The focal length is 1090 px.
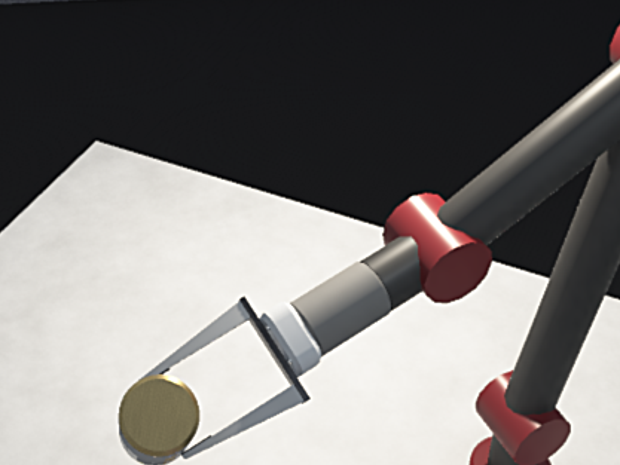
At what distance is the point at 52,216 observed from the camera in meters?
1.62

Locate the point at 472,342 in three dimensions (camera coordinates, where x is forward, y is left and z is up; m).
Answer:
(1.442, -0.210, -0.144)

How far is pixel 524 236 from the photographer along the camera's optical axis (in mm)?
2902

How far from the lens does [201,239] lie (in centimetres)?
158.6

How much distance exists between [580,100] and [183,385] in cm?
41.5

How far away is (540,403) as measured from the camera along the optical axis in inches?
45.18

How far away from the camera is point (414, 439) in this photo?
1318 millimetres

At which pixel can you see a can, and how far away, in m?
(158, 419), 0.868 m

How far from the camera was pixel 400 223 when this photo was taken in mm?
1004

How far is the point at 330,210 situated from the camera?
2.97 m

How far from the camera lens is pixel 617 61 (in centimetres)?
95.1

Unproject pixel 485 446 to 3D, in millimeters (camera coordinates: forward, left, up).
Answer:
(1268, -200, -246)
